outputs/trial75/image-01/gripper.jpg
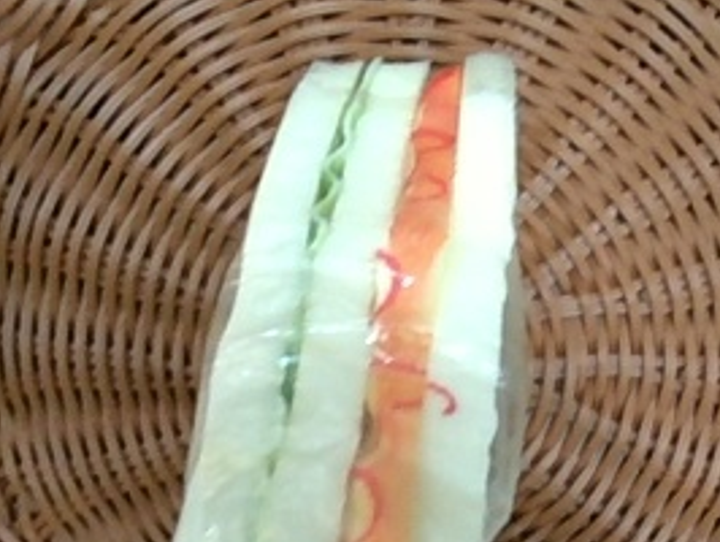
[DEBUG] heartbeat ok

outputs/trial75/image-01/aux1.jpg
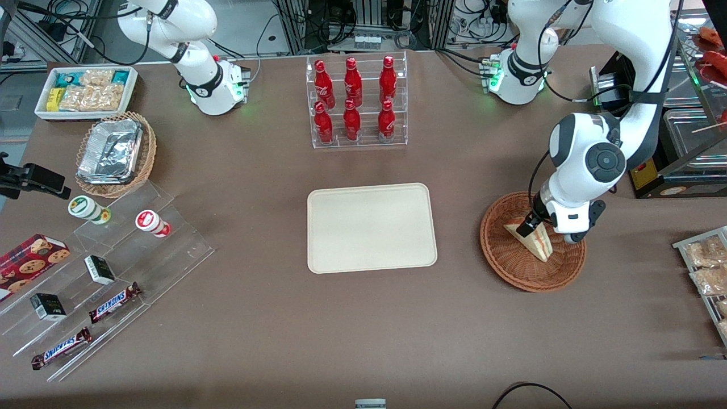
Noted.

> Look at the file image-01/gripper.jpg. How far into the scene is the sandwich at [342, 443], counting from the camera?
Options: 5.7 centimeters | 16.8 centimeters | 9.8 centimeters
16.8 centimeters
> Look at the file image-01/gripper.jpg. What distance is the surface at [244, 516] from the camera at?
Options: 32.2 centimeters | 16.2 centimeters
16.2 centimeters
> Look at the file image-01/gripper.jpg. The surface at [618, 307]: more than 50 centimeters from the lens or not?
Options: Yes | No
No
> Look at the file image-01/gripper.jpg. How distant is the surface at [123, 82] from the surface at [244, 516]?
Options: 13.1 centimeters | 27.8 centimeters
13.1 centimeters
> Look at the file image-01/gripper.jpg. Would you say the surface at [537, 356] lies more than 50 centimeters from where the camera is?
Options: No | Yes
No
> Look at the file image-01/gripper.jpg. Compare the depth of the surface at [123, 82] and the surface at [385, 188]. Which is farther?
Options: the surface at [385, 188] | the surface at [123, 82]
the surface at [123, 82]
